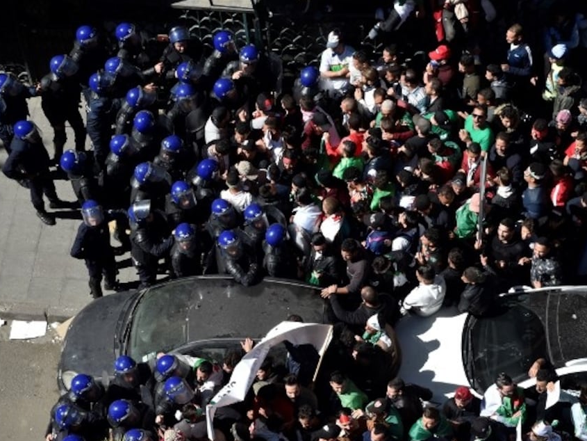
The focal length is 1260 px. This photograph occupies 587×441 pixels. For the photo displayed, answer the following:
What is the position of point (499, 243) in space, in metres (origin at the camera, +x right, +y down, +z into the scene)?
(2.01, 0.23, 12.32)

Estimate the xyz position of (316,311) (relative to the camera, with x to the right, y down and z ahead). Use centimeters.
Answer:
(21, 85, 1179)

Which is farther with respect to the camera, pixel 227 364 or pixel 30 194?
pixel 30 194

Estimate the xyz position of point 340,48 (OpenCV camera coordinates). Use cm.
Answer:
(52, -192, 1407)

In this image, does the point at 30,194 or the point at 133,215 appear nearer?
the point at 133,215

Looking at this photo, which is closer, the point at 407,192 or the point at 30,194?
the point at 407,192

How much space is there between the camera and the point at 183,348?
37.9ft

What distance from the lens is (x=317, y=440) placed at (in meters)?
10.8

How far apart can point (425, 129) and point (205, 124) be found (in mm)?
2383

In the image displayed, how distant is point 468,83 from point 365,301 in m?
3.36

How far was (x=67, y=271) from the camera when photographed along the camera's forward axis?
46.7 ft

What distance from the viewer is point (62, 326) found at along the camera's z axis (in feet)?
44.8

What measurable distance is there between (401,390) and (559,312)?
1.71 m

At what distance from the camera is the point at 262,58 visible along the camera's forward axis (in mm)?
14121

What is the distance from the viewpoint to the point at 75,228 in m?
14.6

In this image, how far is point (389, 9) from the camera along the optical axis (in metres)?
14.8

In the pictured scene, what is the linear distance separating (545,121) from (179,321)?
171 inches

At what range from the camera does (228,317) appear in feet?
38.2

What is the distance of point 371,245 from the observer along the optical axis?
12368 mm

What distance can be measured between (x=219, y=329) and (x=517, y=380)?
2724 millimetres

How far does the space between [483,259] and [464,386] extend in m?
1.76
